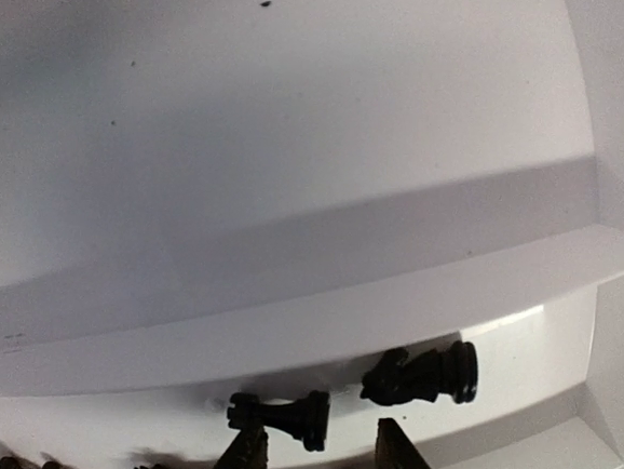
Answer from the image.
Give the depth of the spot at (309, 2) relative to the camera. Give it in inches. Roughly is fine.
approx. 3 inches
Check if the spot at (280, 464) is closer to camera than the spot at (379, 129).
no
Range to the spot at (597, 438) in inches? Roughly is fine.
approx. 4 inches
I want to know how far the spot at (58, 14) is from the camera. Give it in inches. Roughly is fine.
approx. 3 inches
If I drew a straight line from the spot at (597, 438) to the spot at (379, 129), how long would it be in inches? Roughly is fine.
approx. 5 inches
